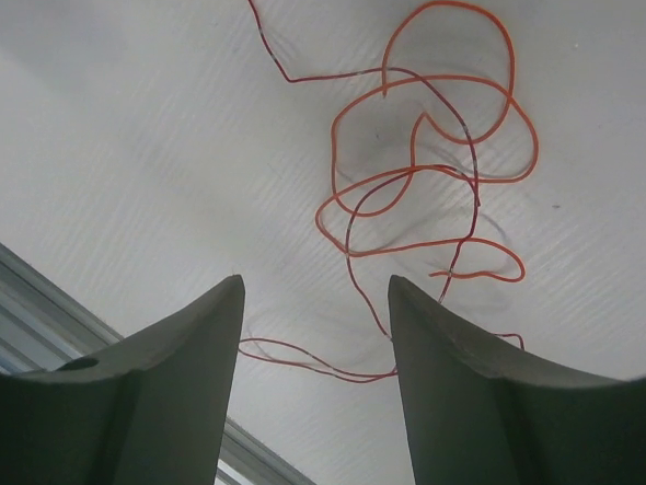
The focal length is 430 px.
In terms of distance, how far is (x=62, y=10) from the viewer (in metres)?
0.227

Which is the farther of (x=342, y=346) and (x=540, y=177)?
(x=342, y=346)

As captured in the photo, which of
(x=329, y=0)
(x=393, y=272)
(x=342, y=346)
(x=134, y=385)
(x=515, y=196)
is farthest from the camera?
(x=342, y=346)

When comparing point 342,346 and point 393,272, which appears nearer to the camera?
point 393,272

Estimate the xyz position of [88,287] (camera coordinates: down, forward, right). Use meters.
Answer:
(0.031, 0.296, -0.165)

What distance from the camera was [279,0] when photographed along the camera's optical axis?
8.37 inches

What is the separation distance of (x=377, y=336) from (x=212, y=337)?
0.185 metres

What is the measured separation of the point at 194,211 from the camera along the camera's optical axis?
262 millimetres

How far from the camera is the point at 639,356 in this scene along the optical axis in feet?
0.857

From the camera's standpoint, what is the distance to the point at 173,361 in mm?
81

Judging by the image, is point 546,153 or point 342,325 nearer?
point 546,153

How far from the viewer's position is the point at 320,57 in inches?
8.67

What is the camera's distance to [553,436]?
0.052 meters

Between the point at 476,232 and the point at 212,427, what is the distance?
185mm

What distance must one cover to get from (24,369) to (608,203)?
425mm

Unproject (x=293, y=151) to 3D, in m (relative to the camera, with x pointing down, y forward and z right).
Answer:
(-0.052, 0.240, -0.016)

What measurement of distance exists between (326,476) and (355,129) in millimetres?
269

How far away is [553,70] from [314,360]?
0.221 metres

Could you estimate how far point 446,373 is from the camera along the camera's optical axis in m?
0.086

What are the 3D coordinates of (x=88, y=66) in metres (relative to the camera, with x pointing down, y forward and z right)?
(-0.100, 0.237, -0.133)

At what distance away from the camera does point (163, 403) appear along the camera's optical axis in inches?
2.97

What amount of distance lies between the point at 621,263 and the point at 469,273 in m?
0.083

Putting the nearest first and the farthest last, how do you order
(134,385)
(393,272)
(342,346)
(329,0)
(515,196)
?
(134,385)
(329,0)
(515,196)
(393,272)
(342,346)
